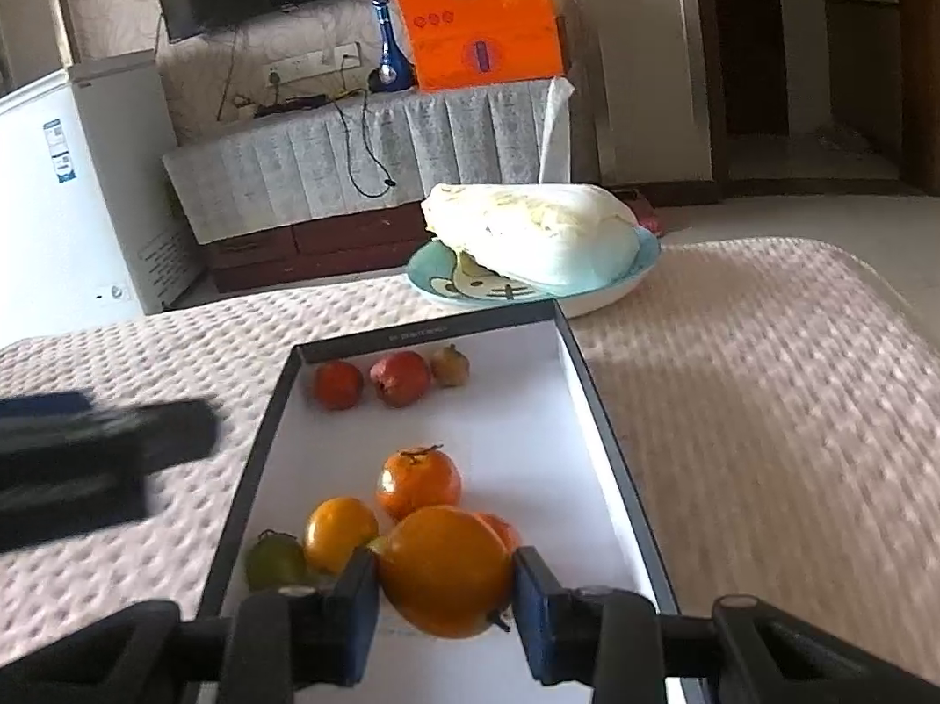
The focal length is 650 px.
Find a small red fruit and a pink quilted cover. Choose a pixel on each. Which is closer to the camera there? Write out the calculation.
Small red fruit: pixel (398, 377), depth ≈ 38.9 cm
Pink quilted cover: pixel (813, 460), depth ≈ 29.4 cm
Comparison: 29.4 < 38.9
Answer: pink quilted cover
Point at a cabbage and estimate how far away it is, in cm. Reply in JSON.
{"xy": [554, 238], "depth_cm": 44.5}
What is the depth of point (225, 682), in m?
0.068
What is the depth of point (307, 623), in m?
0.094
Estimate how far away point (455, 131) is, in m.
1.660
